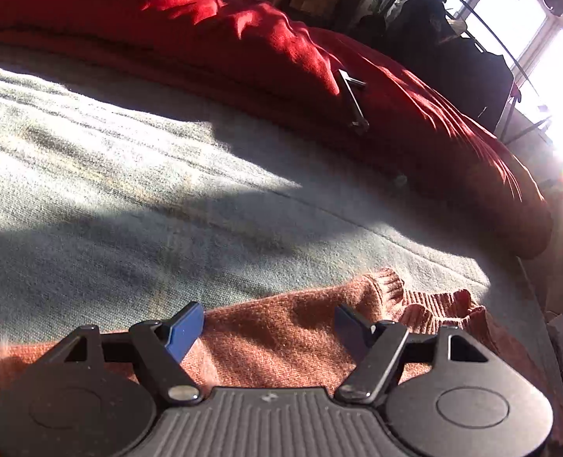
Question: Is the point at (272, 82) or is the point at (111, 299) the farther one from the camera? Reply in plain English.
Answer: The point at (272, 82), by depth.

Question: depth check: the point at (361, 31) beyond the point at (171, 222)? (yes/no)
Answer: yes

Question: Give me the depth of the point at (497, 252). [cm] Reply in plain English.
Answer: Roughly 50.8 centimeters from the viewpoint.

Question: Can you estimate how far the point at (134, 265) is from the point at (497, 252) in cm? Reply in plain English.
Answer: I'd say 66.7 centimeters.

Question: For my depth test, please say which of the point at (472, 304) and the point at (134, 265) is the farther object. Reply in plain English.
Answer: The point at (472, 304), by depth.

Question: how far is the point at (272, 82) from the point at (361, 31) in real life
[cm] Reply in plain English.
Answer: 137.9 centimeters or so.

